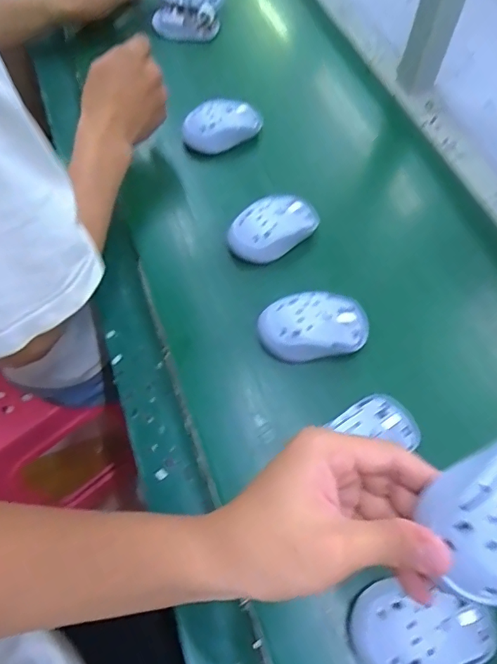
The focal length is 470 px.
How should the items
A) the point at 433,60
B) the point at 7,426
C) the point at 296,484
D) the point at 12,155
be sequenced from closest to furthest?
the point at 296,484, the point at 12,155, the point at 433,60, the point at 7,426

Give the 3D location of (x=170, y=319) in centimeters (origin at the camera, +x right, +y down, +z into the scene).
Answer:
(-8.0, -1.3, 48.2)

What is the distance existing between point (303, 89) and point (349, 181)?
15.7 centimetres

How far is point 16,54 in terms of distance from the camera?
2.138 feet

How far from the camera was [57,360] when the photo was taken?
599 mm

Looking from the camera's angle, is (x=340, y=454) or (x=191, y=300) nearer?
(x=340, y=454)

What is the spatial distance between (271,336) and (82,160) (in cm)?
23.9

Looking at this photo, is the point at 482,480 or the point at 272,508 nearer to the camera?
the point at 482,480

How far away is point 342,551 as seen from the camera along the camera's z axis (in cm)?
21.8

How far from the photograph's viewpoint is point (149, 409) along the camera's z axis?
0.426 m

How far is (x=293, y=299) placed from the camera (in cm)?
44.7

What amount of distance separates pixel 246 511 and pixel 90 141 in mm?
375

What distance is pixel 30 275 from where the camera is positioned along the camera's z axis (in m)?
0.350

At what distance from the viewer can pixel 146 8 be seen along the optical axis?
27.84 inches

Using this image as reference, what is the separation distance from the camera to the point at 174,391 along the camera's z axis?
1.440ft

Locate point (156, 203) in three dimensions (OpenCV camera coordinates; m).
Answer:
(-0.111, -0.155, 0.566)

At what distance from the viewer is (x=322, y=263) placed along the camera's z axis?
826mm

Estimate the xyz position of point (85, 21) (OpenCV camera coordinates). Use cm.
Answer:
(-23.3, -44.5, 67.3)

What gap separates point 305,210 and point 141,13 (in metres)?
0.465

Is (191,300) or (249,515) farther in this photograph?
(191,300)

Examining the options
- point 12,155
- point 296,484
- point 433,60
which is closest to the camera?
point 296,484

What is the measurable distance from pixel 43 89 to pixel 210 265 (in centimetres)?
33.4

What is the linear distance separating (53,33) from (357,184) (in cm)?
49.7
